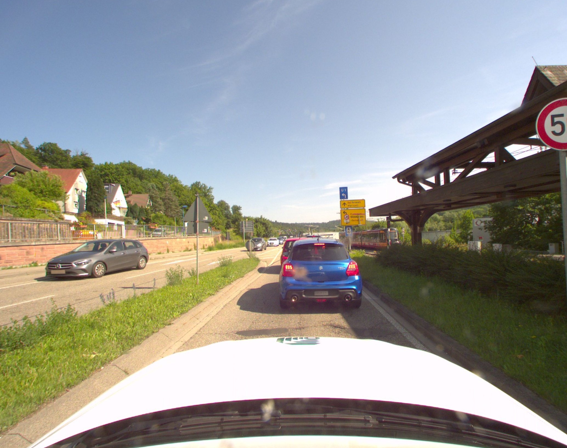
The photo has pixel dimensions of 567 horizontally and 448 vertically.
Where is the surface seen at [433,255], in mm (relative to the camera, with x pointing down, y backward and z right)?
(938, -7627, 4455)

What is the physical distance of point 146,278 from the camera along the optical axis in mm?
10384

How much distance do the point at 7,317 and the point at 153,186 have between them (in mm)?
76840

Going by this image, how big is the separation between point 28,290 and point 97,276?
9.69 feet

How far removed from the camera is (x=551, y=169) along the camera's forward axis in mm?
4756

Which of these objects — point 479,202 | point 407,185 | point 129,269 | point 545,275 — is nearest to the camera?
point 545,275

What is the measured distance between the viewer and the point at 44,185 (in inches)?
1098

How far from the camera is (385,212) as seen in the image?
1243cm

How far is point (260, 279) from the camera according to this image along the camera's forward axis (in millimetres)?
9544

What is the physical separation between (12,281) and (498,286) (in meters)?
15.3

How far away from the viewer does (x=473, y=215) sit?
59507mm

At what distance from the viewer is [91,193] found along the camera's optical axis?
53.1 meters

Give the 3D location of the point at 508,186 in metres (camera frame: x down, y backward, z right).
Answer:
(-0.93, -6.47, 5.66)

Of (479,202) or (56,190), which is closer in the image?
(479,202)

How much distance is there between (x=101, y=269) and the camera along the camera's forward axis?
11.1 metres

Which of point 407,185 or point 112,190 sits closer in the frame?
point 407,185

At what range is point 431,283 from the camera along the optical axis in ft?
21.7

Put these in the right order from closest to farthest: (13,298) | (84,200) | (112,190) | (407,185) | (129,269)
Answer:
(13,298) < (407,185) < (129,269) < (84,200) < (112,190)

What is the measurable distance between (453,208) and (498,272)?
7991 mm

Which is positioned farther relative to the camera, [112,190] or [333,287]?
[112,190]

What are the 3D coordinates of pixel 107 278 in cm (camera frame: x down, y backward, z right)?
(215, -1077, -692)

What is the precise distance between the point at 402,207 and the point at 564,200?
22.1 metres

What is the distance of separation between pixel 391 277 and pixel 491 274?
303 centimetres
